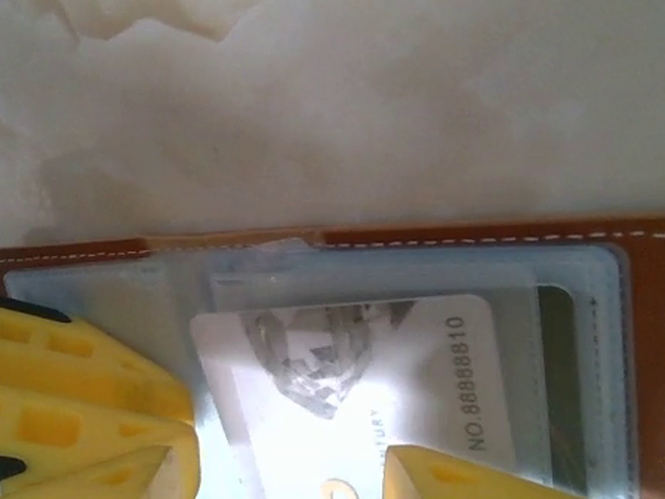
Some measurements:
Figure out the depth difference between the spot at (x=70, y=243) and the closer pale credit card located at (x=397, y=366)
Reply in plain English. The spot at (x=70, y=243) is more remote from the camera than the pale credit card located at (x=397, y=366) by 3.8 cm.
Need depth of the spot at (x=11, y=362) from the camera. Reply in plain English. The scene depth at the spot at (x=11, y=362) is 10.7 cm.
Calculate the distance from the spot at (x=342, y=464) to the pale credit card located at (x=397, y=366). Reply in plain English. Going straight from the spot at (x=342, y=464) to the pale credit card located at (x=397, y=366) covers 2.5 cm.
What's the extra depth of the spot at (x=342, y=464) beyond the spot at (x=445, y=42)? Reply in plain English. The front-to-back separation from the spot at (x=445, y=42) back to the spot at (x=342, y=464) is 2.3 cm.
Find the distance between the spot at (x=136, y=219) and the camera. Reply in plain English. Along the camera's viewing axis, the spot at (x=136, y=219) is 12.6 cm out.
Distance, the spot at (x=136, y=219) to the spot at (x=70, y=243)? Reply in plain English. The spot at (x=136, y=219) and the spot at (x=70, y=243) sit about 2.5 cm from each other.
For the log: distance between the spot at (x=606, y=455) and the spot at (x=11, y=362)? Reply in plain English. Measured in 3D, the distance from the spot at (x=606, y=455) to the spot at (x=11, y=362) is 10.8 cm.
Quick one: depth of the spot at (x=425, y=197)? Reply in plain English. From the lens, the spot at (x=425, y=197) is about 9.7 cm away.
